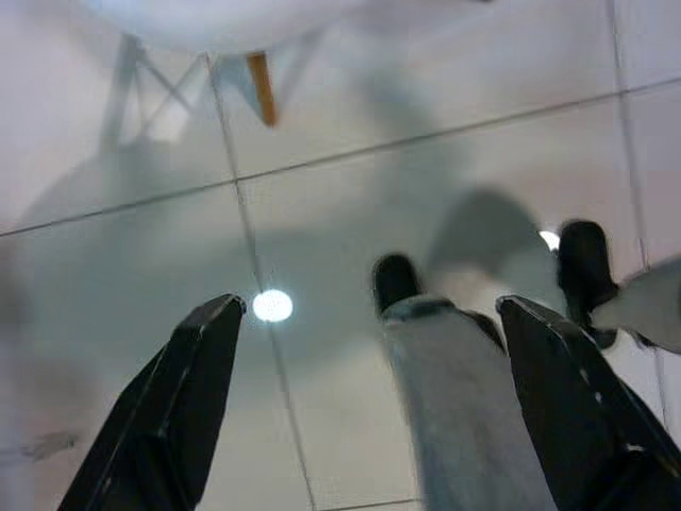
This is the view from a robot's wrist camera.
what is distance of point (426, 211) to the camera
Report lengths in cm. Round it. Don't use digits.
Sixty-four centimetres.
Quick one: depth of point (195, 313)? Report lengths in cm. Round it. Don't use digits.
Ten centimetres.
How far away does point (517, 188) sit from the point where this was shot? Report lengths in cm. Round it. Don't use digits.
Sixty-three centimetres.
